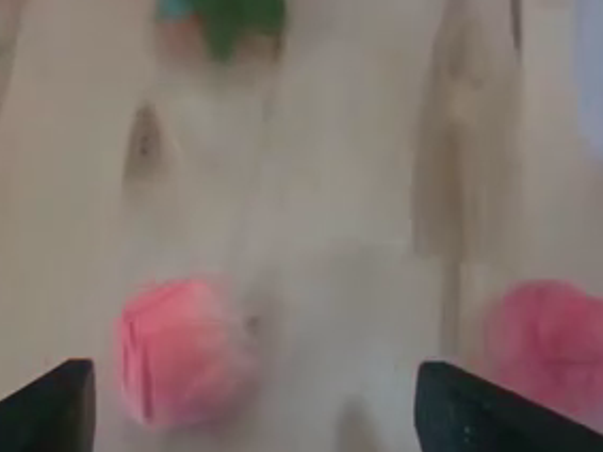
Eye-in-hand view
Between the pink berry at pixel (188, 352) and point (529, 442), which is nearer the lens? point (529, 442)
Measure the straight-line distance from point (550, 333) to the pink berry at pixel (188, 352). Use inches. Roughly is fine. 3 in
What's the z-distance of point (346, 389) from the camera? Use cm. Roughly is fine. 14 cm
